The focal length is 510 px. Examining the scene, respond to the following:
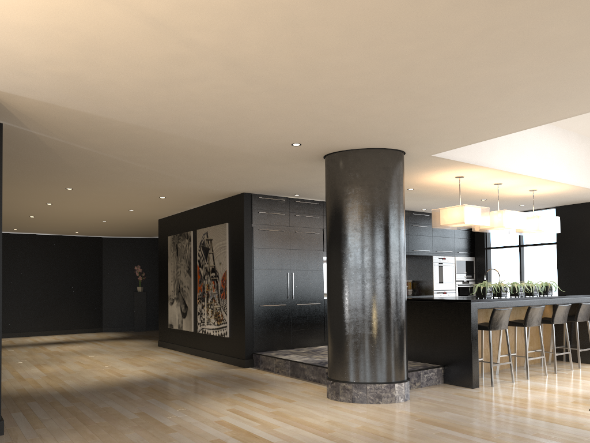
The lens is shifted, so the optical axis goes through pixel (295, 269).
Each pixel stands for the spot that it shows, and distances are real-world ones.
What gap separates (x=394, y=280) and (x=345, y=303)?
0.58 metres

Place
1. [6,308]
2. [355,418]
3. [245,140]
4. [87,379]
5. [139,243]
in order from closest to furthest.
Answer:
[355,418] < [245,140] < [87,379] < [6,308] < [139,243]

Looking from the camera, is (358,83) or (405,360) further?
(405,360)

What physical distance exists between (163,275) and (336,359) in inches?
242

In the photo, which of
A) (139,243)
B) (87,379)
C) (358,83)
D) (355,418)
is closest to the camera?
(358,83)

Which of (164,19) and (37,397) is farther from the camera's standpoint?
(37,397)

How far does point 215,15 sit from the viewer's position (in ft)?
9.08

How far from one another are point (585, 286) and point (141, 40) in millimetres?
9089

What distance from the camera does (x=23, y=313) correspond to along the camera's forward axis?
13434mm

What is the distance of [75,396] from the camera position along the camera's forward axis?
235 inches

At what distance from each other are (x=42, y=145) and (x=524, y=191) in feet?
22.8

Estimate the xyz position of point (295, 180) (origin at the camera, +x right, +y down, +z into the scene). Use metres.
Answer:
(0.00, -1.26, 7.10)

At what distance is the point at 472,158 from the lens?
247 inches

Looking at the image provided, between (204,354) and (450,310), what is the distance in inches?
179

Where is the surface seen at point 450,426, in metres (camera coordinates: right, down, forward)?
(1.38, 1.39, 4.52)

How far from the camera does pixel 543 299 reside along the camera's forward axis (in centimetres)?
709

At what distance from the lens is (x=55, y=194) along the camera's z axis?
7976mm

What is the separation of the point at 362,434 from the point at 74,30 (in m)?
3.59

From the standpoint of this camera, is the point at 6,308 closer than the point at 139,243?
Yes

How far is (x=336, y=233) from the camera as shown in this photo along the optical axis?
5.61 metres

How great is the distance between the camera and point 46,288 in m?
13.8

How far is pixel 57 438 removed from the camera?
4293 mm

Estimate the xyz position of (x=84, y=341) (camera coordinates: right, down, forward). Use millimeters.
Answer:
(-4976, 1692, 12052)
